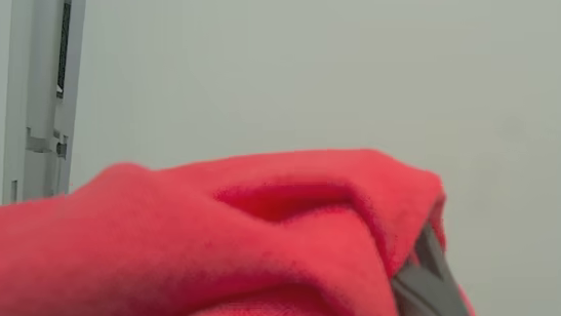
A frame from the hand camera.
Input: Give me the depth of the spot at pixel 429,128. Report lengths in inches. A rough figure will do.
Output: about 22in
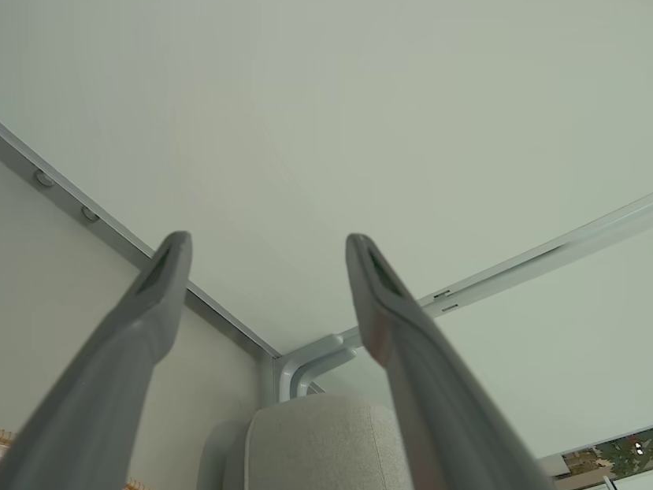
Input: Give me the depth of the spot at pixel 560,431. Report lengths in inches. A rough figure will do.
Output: about 54in
